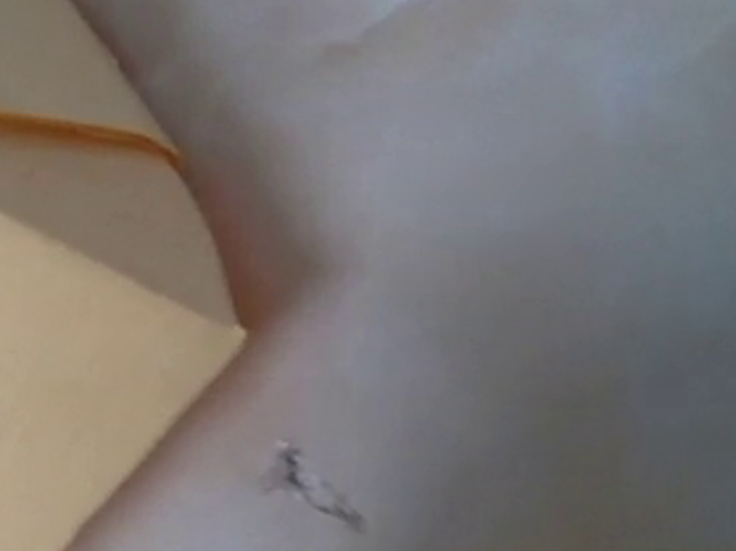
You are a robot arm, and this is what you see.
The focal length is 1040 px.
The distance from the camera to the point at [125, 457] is 107 mm.
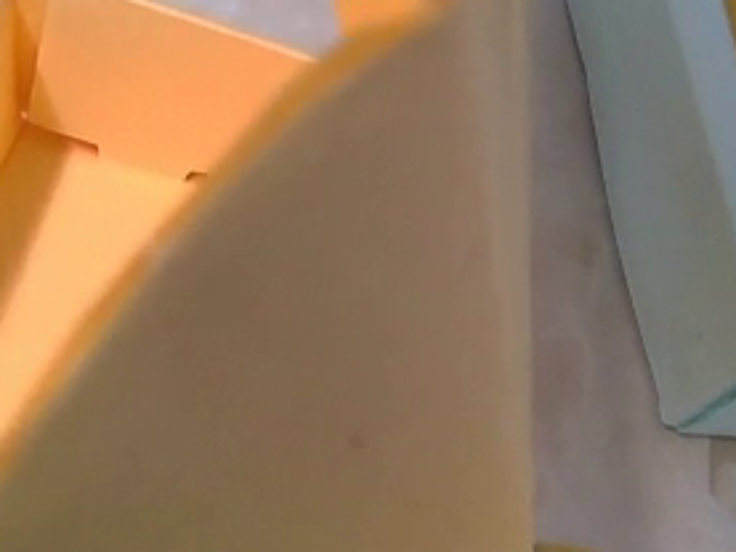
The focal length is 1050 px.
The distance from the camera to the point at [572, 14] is 312 mm.
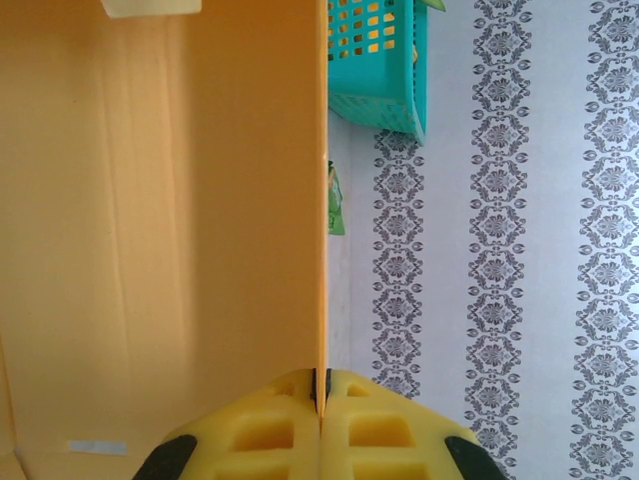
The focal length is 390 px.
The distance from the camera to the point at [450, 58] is 528 mm.
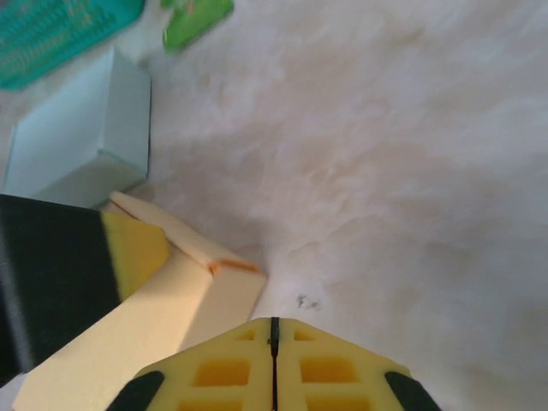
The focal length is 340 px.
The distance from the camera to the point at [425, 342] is 140 mm.
